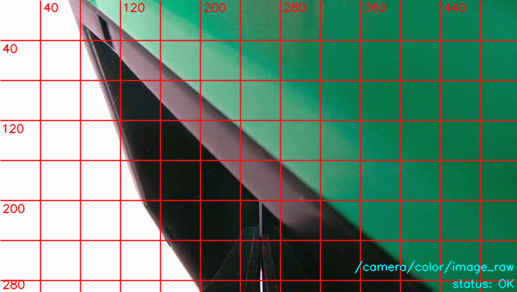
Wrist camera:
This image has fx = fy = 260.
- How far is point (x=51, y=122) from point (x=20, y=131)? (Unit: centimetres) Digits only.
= 2.1
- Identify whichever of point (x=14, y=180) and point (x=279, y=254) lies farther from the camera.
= point (x=14, y=180)
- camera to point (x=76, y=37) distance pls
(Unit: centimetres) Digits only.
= 20.7
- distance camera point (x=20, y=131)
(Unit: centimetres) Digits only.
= 21.4
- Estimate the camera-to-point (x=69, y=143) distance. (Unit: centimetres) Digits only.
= 24.5
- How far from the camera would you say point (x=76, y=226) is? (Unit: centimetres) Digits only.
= 29.6
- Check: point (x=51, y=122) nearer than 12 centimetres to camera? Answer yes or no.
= No.
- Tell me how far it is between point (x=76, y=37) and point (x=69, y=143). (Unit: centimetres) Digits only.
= 9.9
